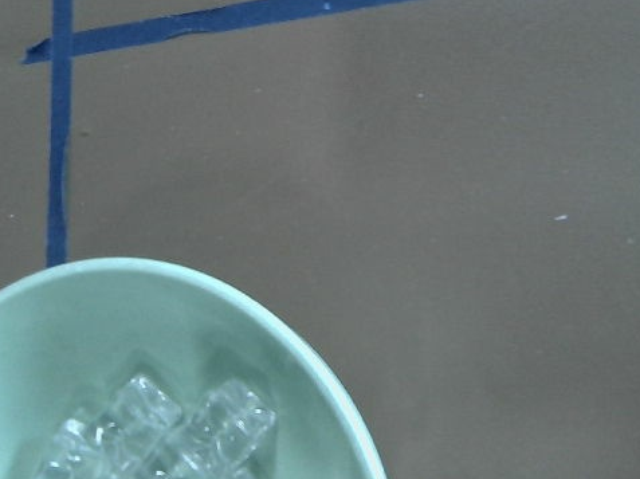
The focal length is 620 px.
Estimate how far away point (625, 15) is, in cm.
19.5
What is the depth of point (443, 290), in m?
0.202
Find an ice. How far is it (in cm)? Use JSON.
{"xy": [142, 459], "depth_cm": 19.4}
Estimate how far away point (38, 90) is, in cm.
25.7
